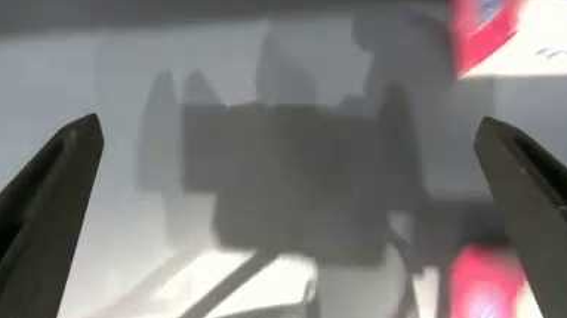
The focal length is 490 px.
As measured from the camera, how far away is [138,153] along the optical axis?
0.196 metres

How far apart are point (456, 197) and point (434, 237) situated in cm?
1.7

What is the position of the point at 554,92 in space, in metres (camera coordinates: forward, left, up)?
(0.185, -0.100, 0.025)

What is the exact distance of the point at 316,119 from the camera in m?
0.191

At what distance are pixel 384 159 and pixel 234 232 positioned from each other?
0.065 m

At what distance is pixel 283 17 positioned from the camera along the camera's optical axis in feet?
0.641

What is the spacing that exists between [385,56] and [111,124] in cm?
11.5

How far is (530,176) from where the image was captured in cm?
10.9

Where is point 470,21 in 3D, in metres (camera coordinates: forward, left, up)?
(0.176, -0.066, 0.049)

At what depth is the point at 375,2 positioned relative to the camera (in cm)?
19.3

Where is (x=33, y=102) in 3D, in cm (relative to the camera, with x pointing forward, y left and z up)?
(20.1, 10.8, 2.4)

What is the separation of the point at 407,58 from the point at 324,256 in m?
0.083

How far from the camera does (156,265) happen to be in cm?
19.2

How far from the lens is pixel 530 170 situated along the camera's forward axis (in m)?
0.111

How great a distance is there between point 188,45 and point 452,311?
0.479 ft

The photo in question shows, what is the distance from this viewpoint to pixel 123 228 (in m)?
0.194

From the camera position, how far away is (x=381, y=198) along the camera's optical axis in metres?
0.187
